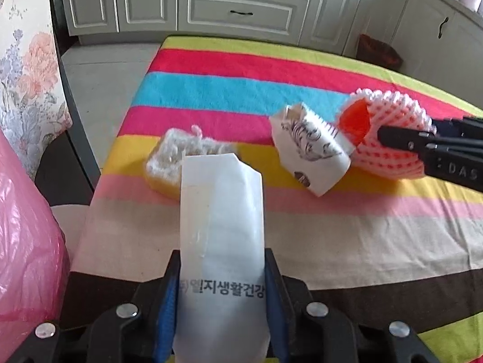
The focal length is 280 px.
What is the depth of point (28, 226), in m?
0.129
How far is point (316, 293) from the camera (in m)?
0.173
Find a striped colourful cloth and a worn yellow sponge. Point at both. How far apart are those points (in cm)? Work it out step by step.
Striped colourful cloth: pixel (382, 250), depth ≈ 19.3 cm
Worn yellow sponge: pixel (162, 173), depth ≈ 18.8 cm
Difference in the image plane ≈ 18.0 cm
Depth difference = 19.3 - 18.8 = 0.5 cm
Distance = √(difference in the image plane² + depth difference²) = √(18.0² + 0.5²) = 18.0 cm
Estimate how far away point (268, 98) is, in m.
0.291
